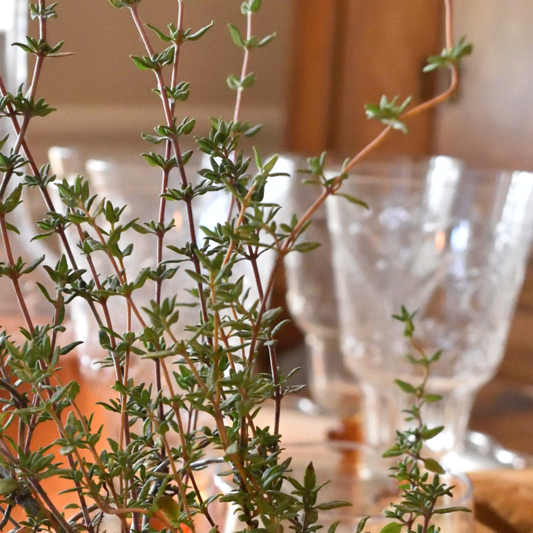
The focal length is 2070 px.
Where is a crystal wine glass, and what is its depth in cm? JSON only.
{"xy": [435, 279], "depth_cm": 91.9}
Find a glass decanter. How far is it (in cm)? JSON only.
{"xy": [9, 28], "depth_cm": 82.6}
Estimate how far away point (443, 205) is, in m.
0.911
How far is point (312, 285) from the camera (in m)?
1.018
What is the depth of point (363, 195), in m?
0.919
